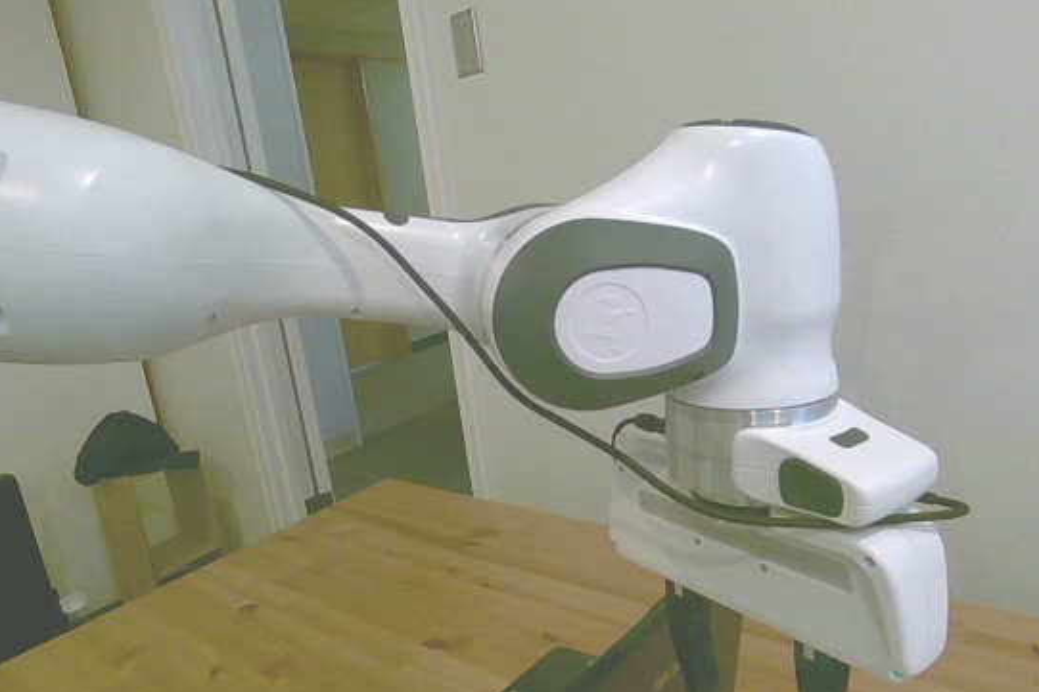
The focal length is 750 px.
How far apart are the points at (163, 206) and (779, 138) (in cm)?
26.3
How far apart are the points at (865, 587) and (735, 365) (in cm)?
11.5
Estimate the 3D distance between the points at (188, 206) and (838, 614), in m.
0.346
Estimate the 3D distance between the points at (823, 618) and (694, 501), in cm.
8.2
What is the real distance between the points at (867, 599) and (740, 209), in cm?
18.3
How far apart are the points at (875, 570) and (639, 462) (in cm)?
15.1
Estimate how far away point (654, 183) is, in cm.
33.2
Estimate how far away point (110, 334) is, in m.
0.308
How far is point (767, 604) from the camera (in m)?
0.387
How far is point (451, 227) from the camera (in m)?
0.433
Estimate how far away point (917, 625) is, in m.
0.323
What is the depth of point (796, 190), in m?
0.328
